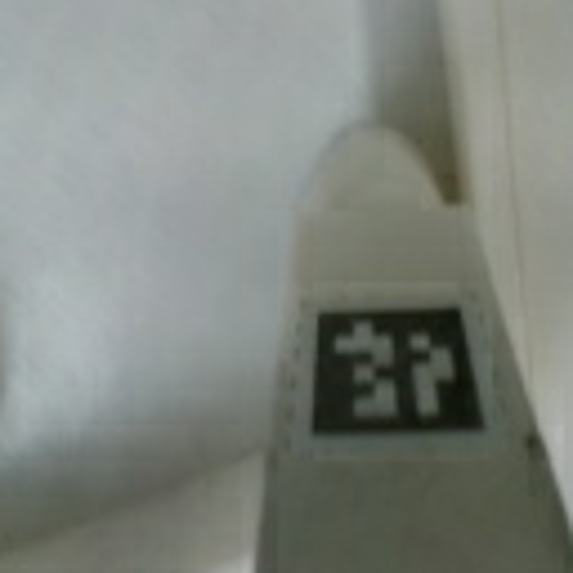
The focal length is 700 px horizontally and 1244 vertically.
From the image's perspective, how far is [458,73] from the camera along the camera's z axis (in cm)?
12.2

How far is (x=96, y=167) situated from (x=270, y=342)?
4.2 cm

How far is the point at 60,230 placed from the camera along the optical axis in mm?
157

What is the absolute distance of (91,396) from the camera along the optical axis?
6.43 inches

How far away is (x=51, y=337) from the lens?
16.1 centimetres

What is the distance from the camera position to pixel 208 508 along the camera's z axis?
0.157 meters

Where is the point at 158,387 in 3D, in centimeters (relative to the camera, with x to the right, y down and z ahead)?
(-2.8, 1.3, 16.2)

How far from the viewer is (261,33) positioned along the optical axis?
14.6 centimetres

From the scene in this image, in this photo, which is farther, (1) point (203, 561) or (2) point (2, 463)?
(2) point (2, 463)

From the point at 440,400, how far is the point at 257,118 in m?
0.078

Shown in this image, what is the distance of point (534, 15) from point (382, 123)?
39mm

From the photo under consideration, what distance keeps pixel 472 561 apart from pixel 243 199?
9.4 centimetres

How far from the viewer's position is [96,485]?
0.550 feet

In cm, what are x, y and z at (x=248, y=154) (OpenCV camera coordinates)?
(-0.8, -1.6, 15.1)

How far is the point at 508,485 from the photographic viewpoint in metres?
0.071

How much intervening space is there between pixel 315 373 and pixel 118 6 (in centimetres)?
8.1

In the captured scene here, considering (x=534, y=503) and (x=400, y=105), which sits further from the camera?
(x=400, y=105)

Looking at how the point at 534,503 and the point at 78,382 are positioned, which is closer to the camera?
the point at 534,503

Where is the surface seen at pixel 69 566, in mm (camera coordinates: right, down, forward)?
(-47, 35, 161)

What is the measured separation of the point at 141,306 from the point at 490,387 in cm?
9.5

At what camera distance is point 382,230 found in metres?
0.106

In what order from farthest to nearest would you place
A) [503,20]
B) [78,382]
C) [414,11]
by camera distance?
[78,382], [414,11], [503,20]

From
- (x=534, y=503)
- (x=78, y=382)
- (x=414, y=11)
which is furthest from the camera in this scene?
(x=78, y=382)
